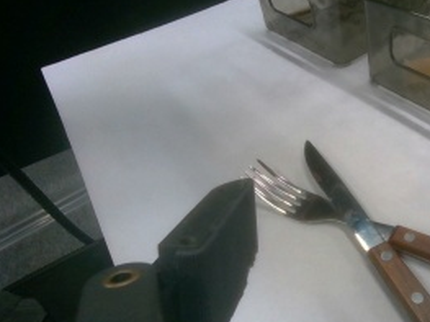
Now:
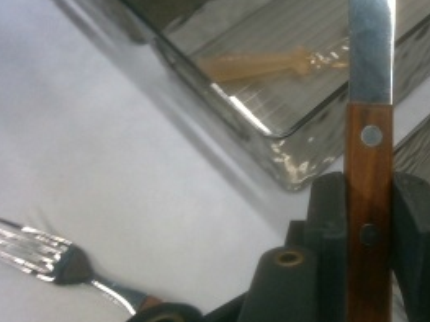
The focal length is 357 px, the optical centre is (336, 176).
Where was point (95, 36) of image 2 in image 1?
[305, 65]
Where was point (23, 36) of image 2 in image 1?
[251, 68]
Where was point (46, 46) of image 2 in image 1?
[268, 72]
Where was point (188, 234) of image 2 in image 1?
[418, 185]
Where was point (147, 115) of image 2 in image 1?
[359, 107]
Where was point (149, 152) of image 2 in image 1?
[366, 130]
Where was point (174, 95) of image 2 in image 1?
[378, 94]
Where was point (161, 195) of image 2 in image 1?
[384, 158]
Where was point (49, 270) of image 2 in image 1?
[295, 210]
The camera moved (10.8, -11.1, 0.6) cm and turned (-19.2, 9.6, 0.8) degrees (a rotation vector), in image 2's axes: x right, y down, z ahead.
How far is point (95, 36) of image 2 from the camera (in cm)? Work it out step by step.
Match in image 1: (305, 65)
Lens distortion: small
Without the rotation = (305, 65) rotated by (19.2, -9.6, -0.8) degrees = (228, -94)
Shift in x = 228 - 95 = 133 px
Pixels from centre = 228 - 336 = -108 px
Depth = (focal length × move right - pixels from centre × move ahead) / shift = (357 × 10.8 - (-108) × 0.6) / 133 = (3855.6 - (-64.8)) / 133 = 3920.4 / 133 = 29.5 cm
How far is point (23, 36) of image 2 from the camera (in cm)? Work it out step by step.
Match in image 1: (251, 68)
Lens distortion: small
Without the rotation = (251, 68) rotated by (19.2, -9.6, -0.8) degrees = (157, -95)
Shift in x = 157 - 23 = 134 px
Pixels from centre = 157 - 336 = -179 px
Depth = (focal length × move right - pixels from centre × move ahead) / shift = (357 × 10.8 - (-179) × 0.6) / 134 = (3855.6 - (-107.4)) / 134 = 3963 / 134 = 29.6 cm
